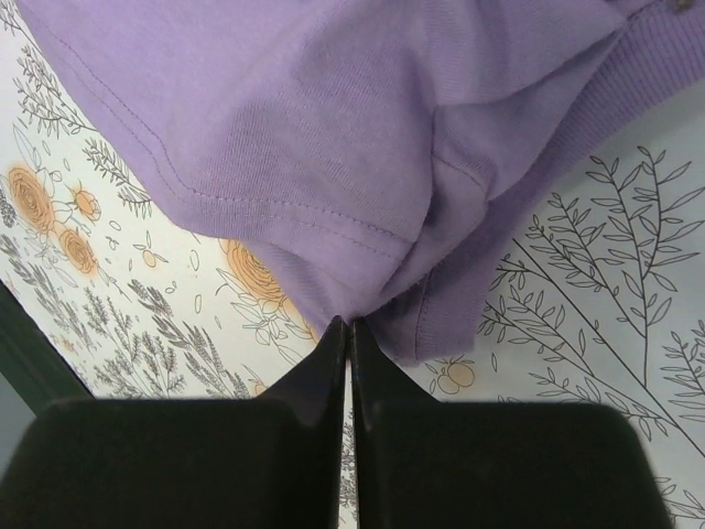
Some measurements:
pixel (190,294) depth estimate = 21.4 centimetres
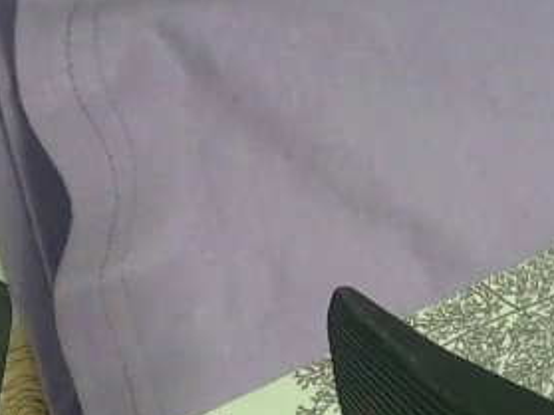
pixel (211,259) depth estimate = 19.9 centimetres
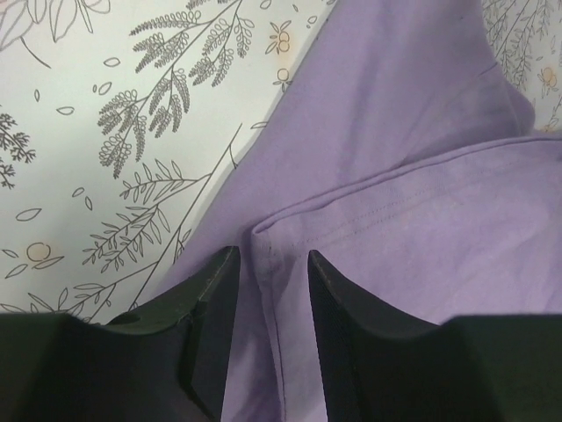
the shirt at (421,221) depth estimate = 18.6 centimetres
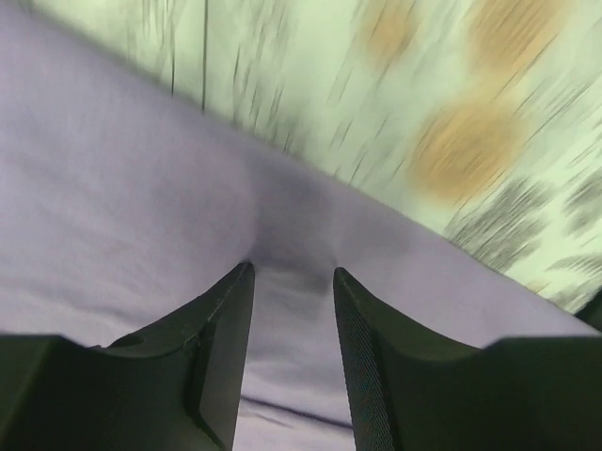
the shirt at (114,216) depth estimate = 13.2 centimetres
